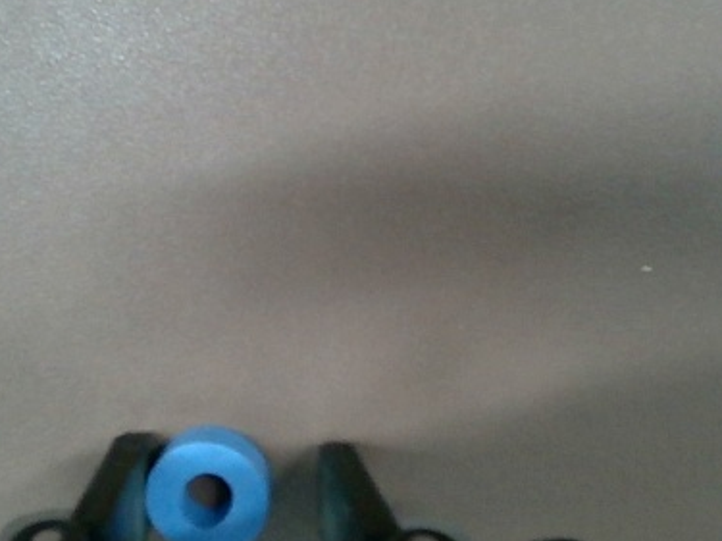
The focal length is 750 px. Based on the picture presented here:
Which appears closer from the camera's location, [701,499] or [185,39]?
[185,39]

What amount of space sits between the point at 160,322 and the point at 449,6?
0.279 ft

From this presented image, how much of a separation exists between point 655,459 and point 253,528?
83 millimetres

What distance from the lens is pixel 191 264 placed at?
14.9cm

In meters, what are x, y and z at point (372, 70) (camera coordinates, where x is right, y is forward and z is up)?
(0.002, 0.143, 0.039)

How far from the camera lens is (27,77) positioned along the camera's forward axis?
0.141 metres

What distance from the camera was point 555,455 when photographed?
0.522 ft

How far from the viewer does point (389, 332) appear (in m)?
0.153

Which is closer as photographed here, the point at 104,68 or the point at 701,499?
the point at 104,68

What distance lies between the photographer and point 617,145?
0.147 meters

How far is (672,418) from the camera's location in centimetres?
15.8

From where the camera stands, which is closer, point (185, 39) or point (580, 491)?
point (185, 39)

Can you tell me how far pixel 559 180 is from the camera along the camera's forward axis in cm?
14.8

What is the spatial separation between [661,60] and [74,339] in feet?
0.423

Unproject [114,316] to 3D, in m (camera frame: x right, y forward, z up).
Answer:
(-0.051, 0.151, -0.010)

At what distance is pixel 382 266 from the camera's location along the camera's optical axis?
0.494 feet

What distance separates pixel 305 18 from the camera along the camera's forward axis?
0.460ft

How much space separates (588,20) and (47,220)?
0.373 feet

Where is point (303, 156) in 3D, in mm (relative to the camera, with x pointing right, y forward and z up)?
(-12, 146, 22)
